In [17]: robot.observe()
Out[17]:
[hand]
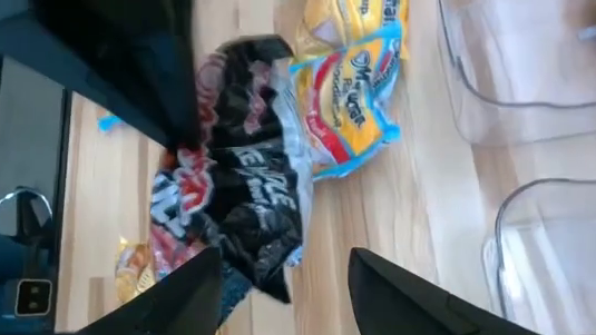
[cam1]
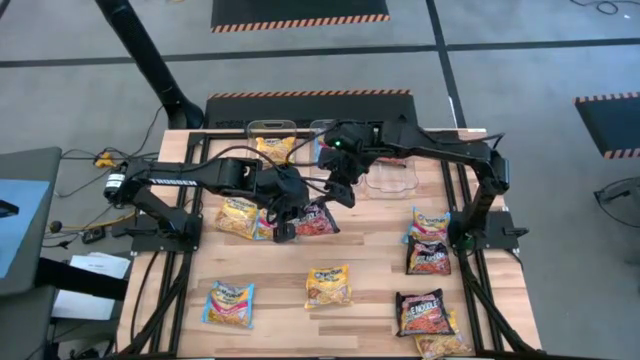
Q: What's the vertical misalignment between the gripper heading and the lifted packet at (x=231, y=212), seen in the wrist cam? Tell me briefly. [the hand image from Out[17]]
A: 8 mm up in the wrist view.
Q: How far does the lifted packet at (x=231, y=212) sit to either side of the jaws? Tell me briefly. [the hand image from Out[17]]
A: 19 mm left, approximately.
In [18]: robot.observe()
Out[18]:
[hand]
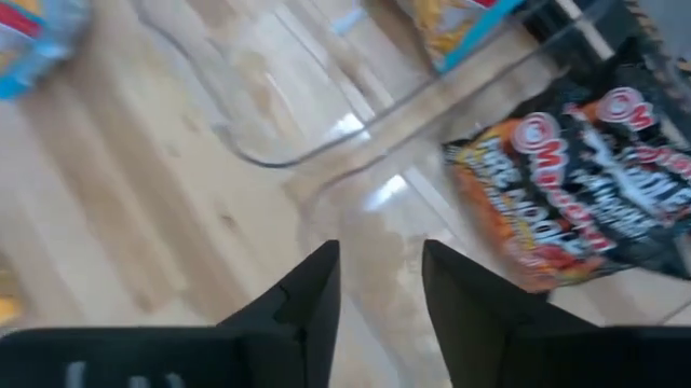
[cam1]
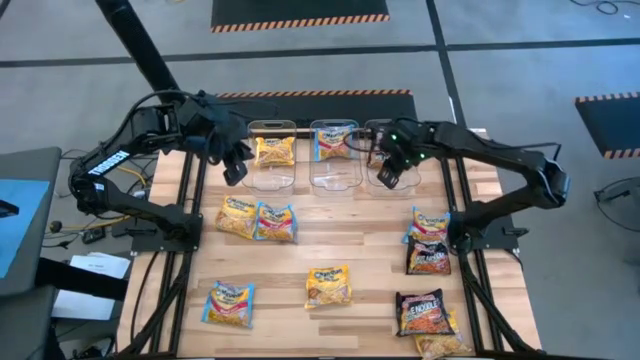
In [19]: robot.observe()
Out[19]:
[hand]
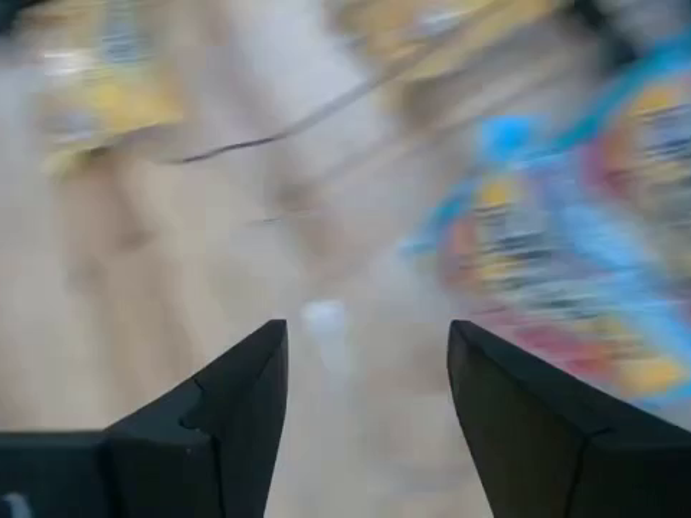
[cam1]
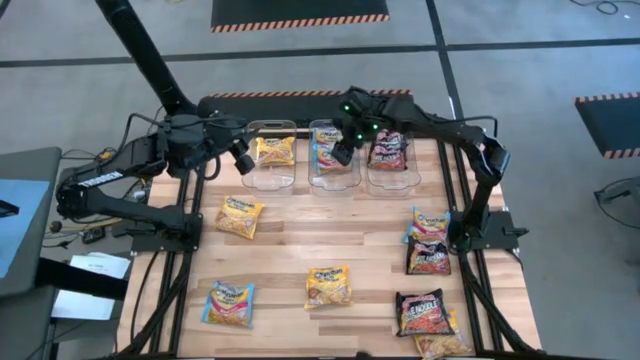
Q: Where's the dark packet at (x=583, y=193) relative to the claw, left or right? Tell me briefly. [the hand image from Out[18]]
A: For the dark packet at (x=583, y=193), it's right.
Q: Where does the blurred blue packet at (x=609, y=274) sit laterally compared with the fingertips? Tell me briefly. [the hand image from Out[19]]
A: Roughly 105 mm right.
